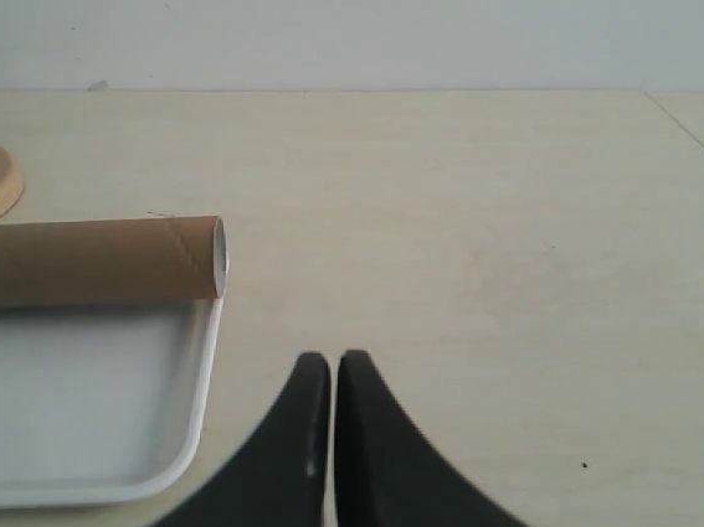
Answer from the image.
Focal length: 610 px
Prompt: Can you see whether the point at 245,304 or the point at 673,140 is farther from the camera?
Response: point at 673,140

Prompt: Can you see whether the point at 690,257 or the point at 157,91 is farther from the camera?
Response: point at 157,91

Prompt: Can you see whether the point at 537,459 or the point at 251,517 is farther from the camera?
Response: point at 537,459

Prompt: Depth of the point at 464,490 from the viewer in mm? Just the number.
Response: 75

